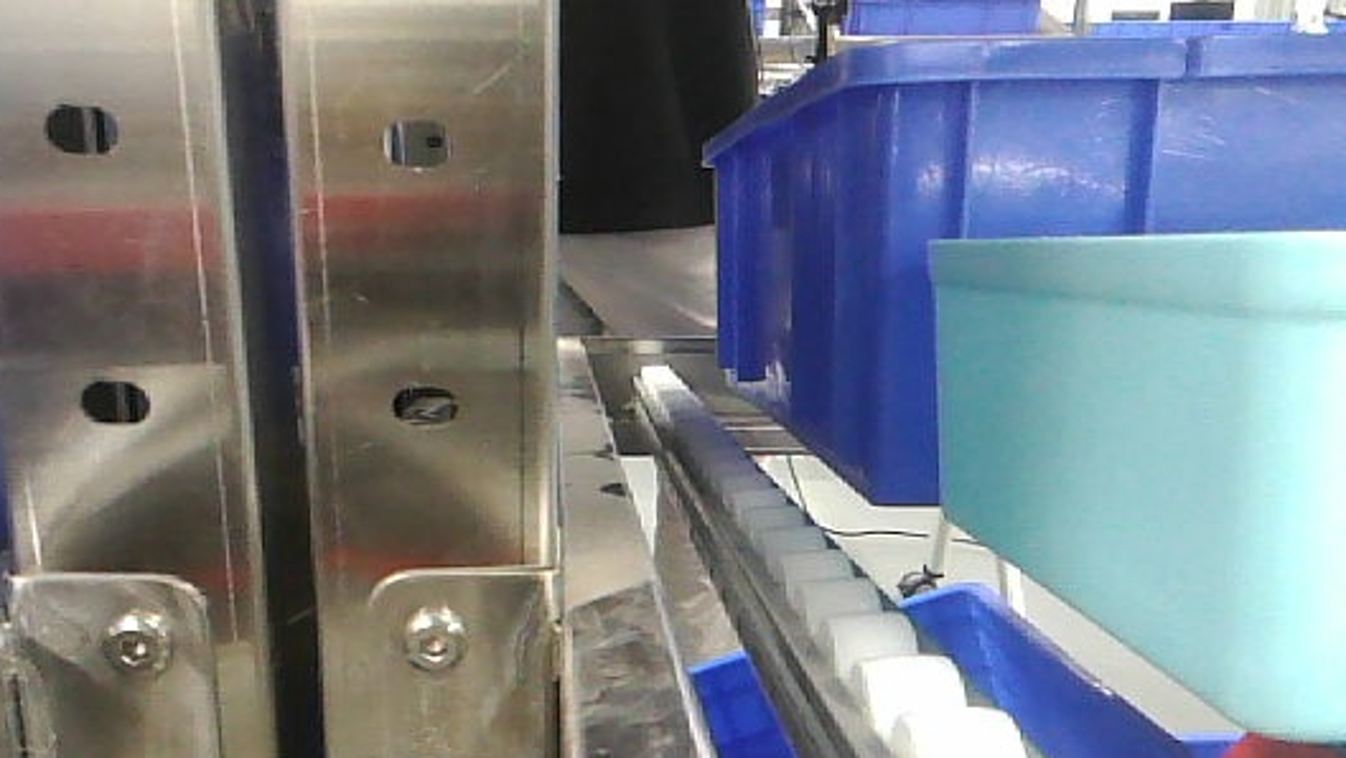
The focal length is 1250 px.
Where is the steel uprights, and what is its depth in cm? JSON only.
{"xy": [418, 314], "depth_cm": 24.0}
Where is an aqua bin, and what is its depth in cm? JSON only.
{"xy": [1143, 456], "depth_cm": 30.6}
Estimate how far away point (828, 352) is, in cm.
53.7
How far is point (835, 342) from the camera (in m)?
0.520
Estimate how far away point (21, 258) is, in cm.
24.7
